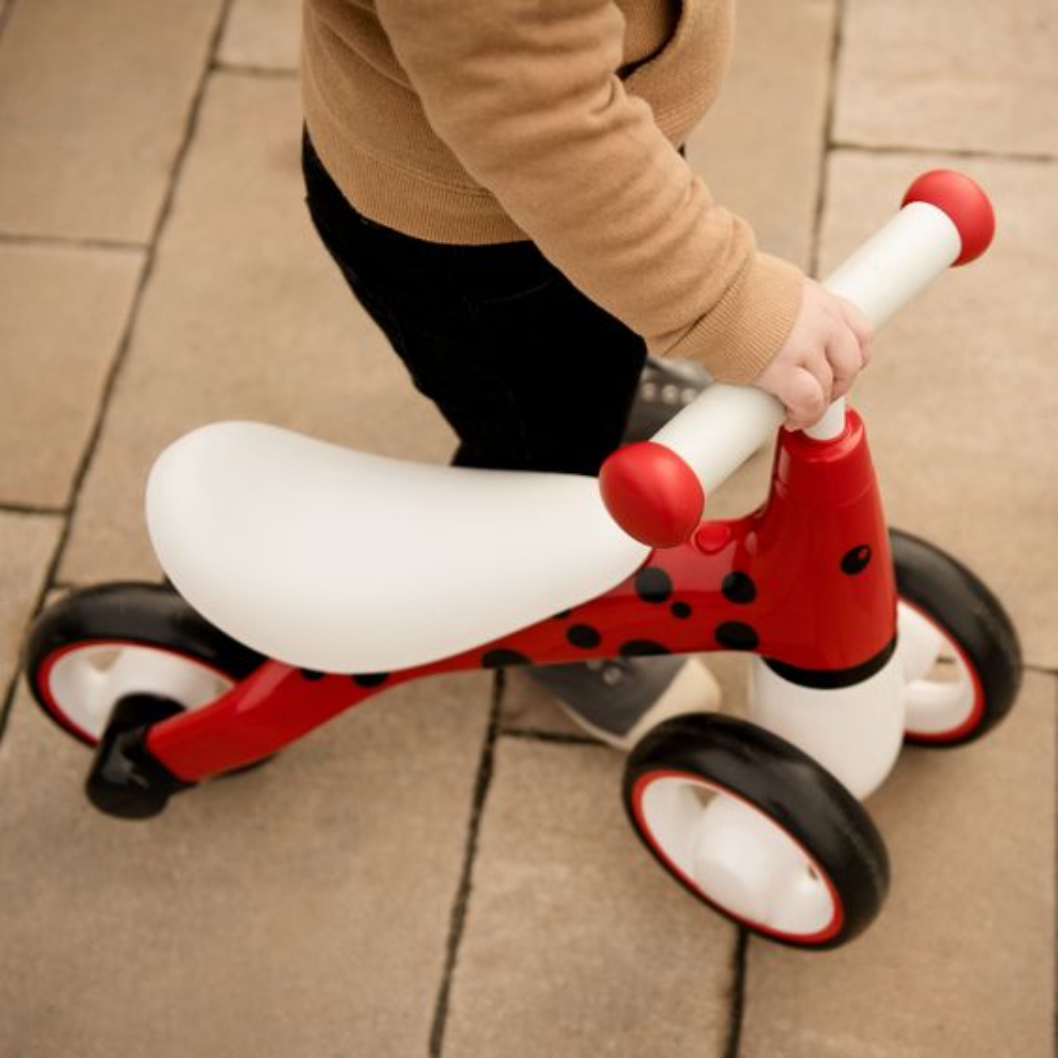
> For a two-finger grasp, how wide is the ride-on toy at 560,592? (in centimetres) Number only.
21.6
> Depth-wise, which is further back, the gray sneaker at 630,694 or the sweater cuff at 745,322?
gray sneaker
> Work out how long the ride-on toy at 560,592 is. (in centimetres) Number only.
48.4
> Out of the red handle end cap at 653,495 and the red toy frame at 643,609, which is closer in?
red handle end cap
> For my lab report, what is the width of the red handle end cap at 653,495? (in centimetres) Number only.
4.5
